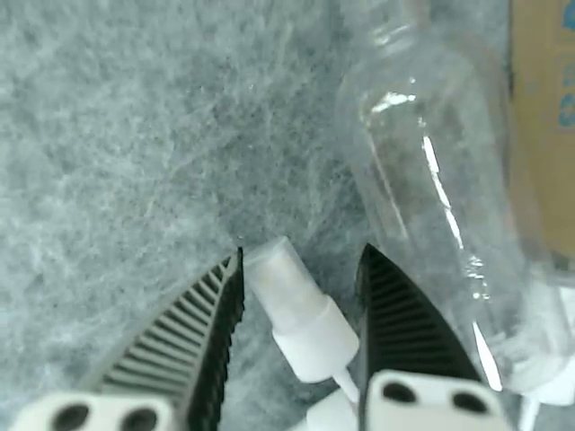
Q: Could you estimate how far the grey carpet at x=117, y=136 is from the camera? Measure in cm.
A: about 12.1 centimetres
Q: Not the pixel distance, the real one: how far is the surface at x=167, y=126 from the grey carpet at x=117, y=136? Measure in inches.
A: about 0.6 inches
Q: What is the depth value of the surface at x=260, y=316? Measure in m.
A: about 0.135 metres
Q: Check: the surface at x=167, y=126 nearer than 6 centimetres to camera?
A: nope
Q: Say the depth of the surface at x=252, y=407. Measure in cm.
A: about 14.3 centimetres
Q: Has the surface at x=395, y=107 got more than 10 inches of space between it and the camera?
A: nope
